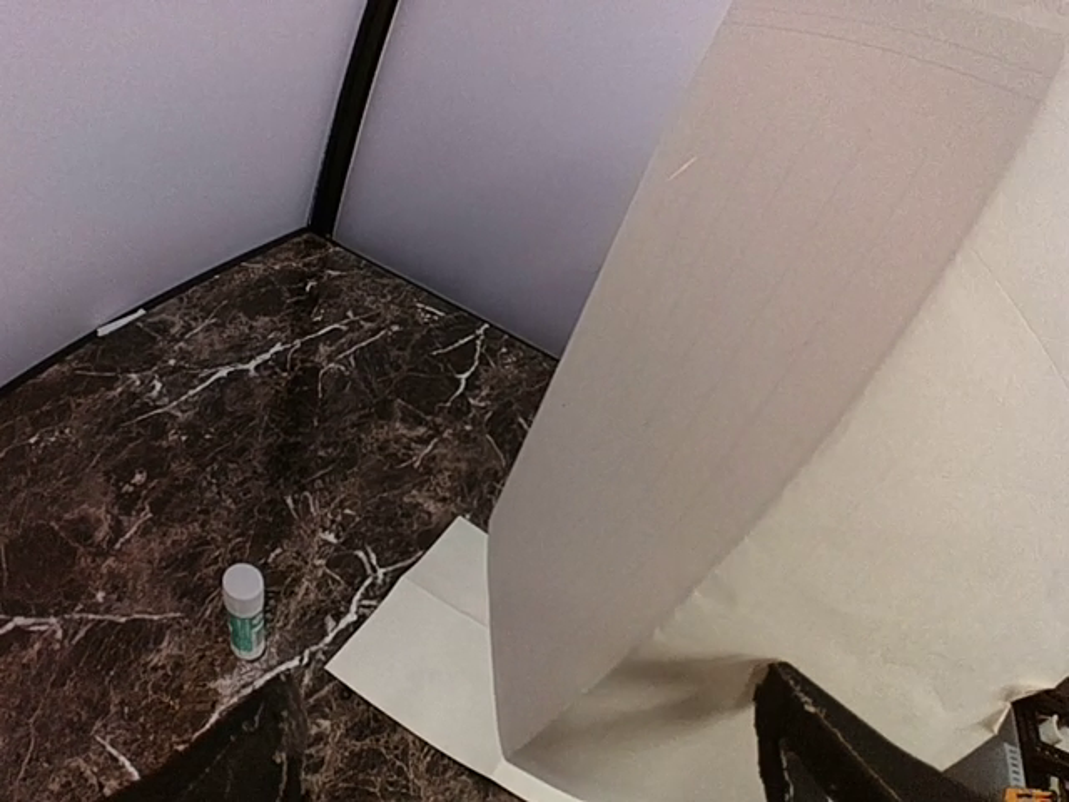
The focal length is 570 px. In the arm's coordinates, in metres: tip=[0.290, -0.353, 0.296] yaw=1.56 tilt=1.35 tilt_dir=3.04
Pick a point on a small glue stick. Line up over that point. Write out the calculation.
Small glue stick: pixel (243, 583)
Spot straight below the gripper: below the picture
Gap right in the picture ≈ -0.094 m
Gap up in the picture ≈ 0.119 m
Picture right, in the arm's axes = (cos(yaw), sin(yaw)) = (cos(1.56), sin(1.56)) = (0.011, 1.000)
Picture up, in the arm's axes = (-sin(yaw), cos(yaw)) = (-1.000, 0.011)
Move = gap right · picture right + gap up · picture up = -0.094 · (0.011, 1.000) + 0.119 · (-1.000, 0.011) = (-0.120, -0.093) m
Goal = tip + move = (0.290, -0.353) + (-0.120, -0.093) = (0.170, -0.446) m
Distance to move = √((-0.120)² + (-0.093)²) = 0.152 m
Lined up before the move (within 0.02 m)? 0.152 ≥ 0.02, so no
